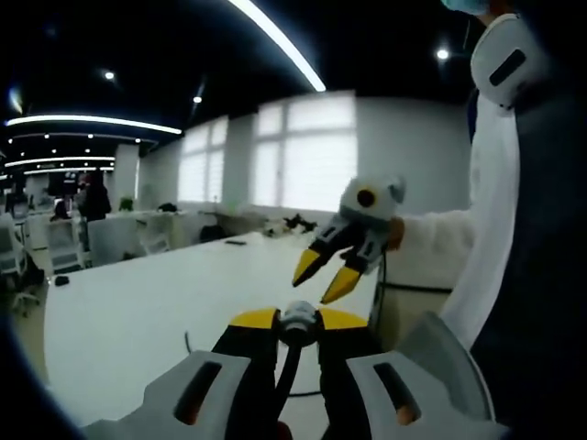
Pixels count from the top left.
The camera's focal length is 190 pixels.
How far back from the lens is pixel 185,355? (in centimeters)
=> around 32.8 cm
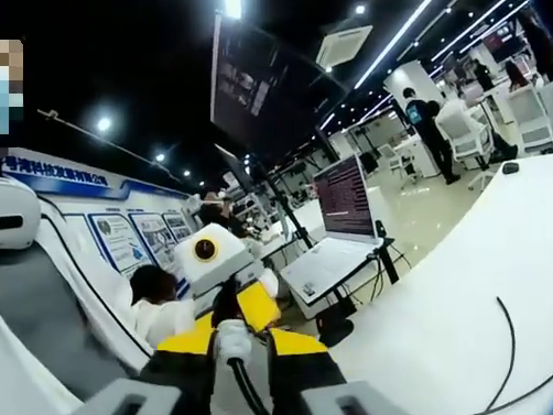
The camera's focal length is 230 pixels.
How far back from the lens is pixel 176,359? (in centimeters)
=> around 6.9 cm
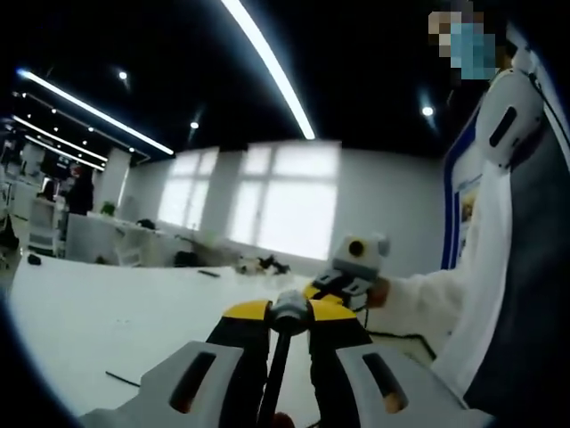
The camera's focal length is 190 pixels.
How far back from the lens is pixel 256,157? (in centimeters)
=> around 311.1 cm
